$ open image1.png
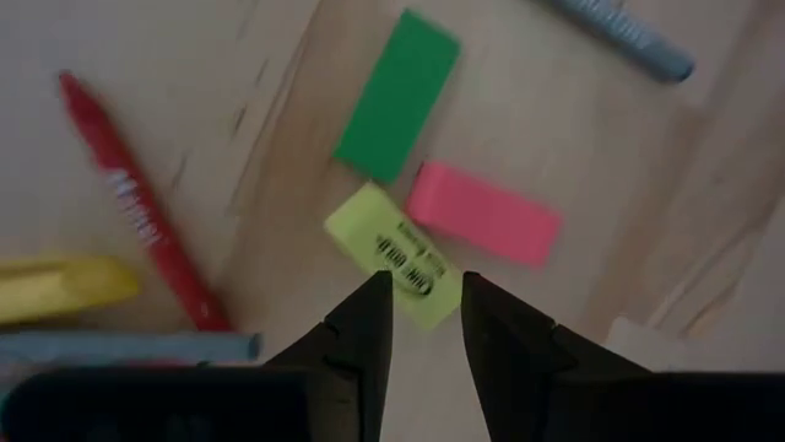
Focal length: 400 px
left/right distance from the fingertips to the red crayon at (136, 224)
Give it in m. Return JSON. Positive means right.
{"right_m": -0.083}
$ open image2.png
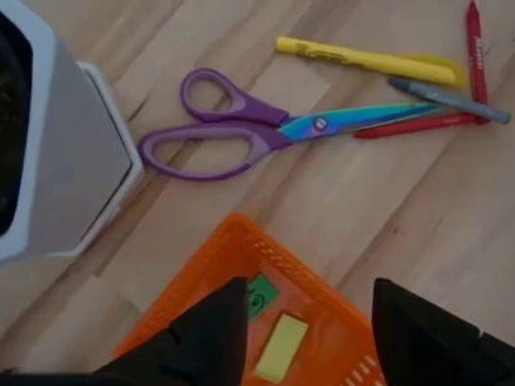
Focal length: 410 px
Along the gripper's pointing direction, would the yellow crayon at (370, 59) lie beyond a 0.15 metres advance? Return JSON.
{"value": true}
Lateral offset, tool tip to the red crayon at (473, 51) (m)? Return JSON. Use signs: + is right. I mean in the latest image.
{"right_m": 0.130}
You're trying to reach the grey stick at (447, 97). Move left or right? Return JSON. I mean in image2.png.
{"value": "right"}
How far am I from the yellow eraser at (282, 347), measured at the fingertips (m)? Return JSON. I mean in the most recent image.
{"value_m": 0.186}
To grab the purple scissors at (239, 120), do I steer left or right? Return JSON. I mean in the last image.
{"value": "left"}
